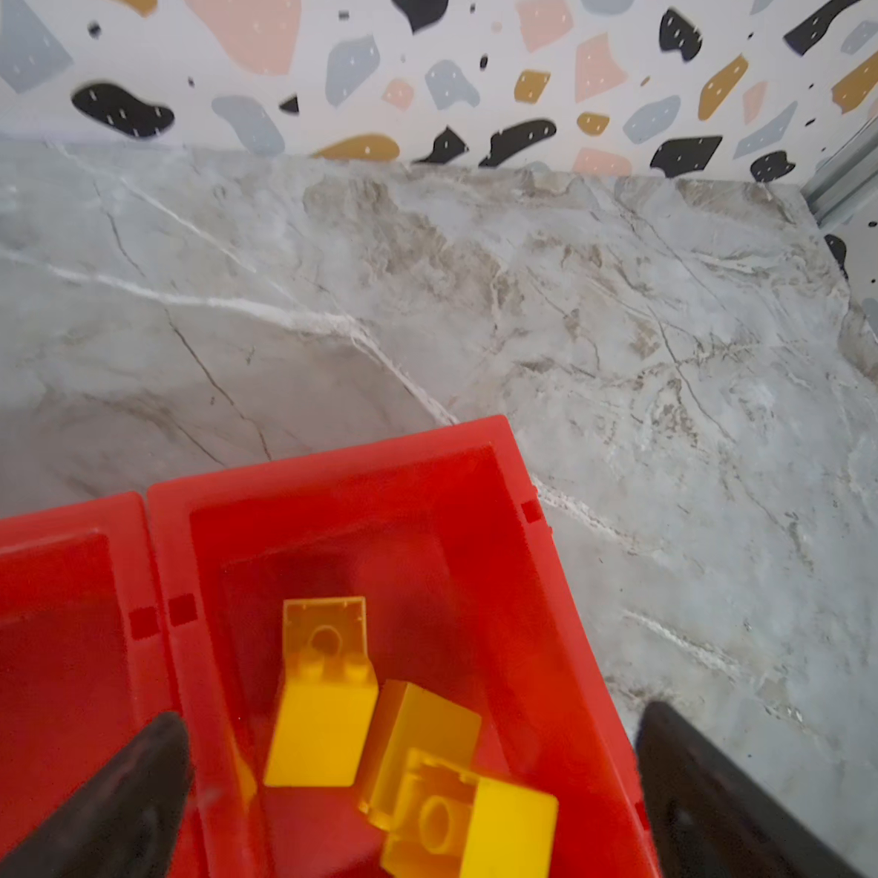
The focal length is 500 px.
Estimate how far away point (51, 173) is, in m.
0.256
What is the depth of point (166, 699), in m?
0.126
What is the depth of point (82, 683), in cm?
18.5
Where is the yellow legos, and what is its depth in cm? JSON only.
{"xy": [323, 704], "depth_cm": 16.7}
